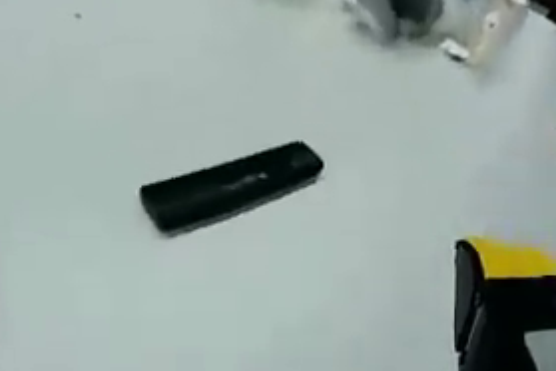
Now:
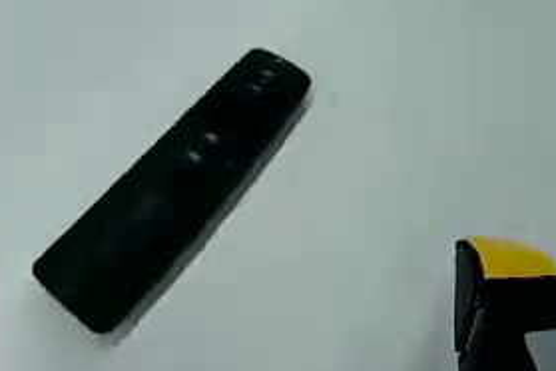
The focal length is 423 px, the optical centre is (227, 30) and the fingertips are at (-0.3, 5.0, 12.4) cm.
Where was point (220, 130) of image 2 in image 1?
[267, 173]
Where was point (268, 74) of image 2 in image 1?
[299, 155]
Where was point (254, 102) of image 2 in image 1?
[287, 167]
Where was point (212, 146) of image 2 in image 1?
[259, 179]
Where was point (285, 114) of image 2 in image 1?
[301, 177]
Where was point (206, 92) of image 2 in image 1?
[262, 151]
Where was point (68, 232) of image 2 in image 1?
[168, 180]
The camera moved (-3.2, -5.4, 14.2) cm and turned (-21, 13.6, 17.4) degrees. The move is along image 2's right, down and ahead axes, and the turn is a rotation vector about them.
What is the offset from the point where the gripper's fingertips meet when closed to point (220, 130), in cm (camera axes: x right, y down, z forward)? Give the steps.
Same point in image 1: (267, 173)
Lens distortion: small
Without the rotation = (267, 173) rotated by (21, -13.6, -17.4) degrees = (183, 12)
Parallax in y = 12 - 130 = -118 px
Pixels from centre = 12 - 30 = -18 px
Depth = (focal length * move down - pixels from centre * move ahead) / parallax = (423 * (-5.4) - (-18) * 14.2) / (-118) = (-2284.2 - (-255.6)) / (-118) = -2028.6 / (-118) = 17.2 cm
Right of the camera = (x - centre x) * depth / focal length = (220 - 227) * 17.2 / 423 = -0.3 cm
Down from the camera = (y - centre y) * depth / focal length = (130 - 30) * 17.2 / 423 = 4.1 cm
From the fingertips = (right, down, depth) - fingertips = (-0.3, 4.1, 17.2) - (-0.3, 5.0, 12.4) = (0.0, -0.9, 4.8) cm
Between the fingers? no
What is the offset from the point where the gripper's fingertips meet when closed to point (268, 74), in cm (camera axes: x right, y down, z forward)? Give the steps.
Same point in image 1: (299, 155)
Lens distortion: too large to triangulate
Depth ≈ 20.6 cm
Right of the camera = (x - centre x) * depth / focal length = (268 - 227) * 20.6 / 423 = 2.0 cm
Down from the camera = (y - centre y) * depth / focal length = (74 - 30) * 20.6 / 423 = 2.1 cm
From the fingertips = (right, down, depth) - fingertips = (2.0, 2.1, 20.6) - (-0.3, 5.0, 12.4) = (2.3, -2.9, 8.2) cm
Between the fingers? no
